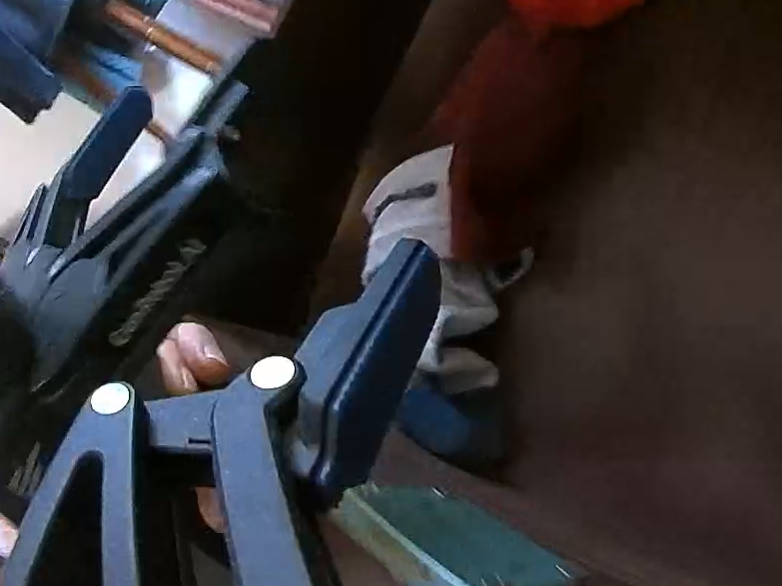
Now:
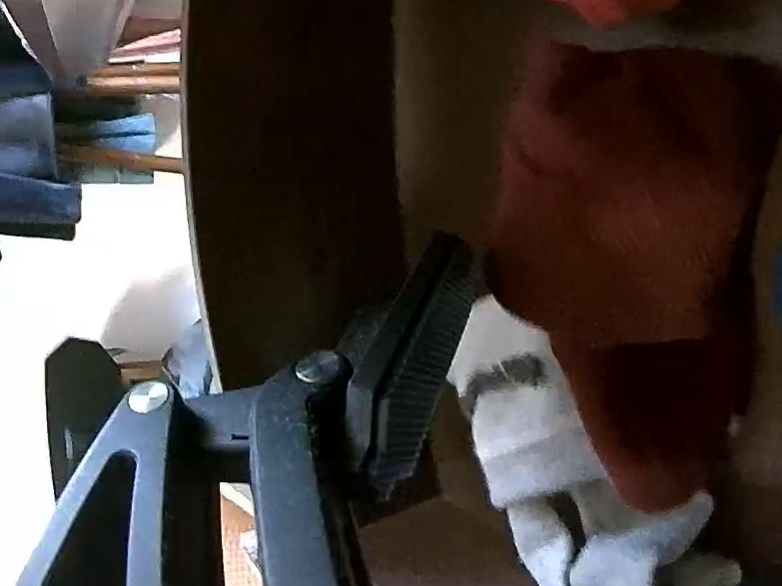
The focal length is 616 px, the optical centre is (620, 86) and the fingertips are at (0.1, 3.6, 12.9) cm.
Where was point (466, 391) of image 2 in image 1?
[380, 208]
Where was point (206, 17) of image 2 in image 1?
out of view
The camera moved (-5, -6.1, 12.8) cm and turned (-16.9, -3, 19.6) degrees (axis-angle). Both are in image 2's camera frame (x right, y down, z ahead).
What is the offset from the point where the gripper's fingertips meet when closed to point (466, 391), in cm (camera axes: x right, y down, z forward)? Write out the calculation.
In image 1: (380, 208)
Lens distortion: noticeable, but triangulation still works here
With the camera's turn undone = (380, 208) rotated by (16.9, 3, -19.6) degrees = (445, 92)
Parallax in y = 92 - 391 = -299 px
Pixels from centre = 92 - 86 = 6 px
Depth = (focal length * move down - pixels from centre * move ahead) / parallax = (616 * (-6.1) - 6 * 12.8) / (-299) = (-3757.6 - 76.8) / (-299) = -3834.4 / (-299) = 12.8 cm
Right of the camera: about -3.6 cm
Down from the camera: about 7.1 cm
From the fingertips = (right, down, depth) - fingertips = (-3.6, 7.1, 12.8) - (0.1, 3.6, 12.9) = (-3.7, 3.5, -0.1) cm
If I closed now, would that point be between the fingertips? no
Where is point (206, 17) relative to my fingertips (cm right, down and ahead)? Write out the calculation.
In image 1: out of view, so can't triangulate
Estimated depth: about 15.2 cm
Right of the camera: about -12.3 cm
Down from the camera: about -2.0 cm
From the fingertips = (right, down, depth) - fingertips = (-12.3, -2.0, 15.2) - (0.1, 3.6, 12.9) = (-12.4, -5.6, 2.3) cm
If I closed now, would that point be between the fingertips? no
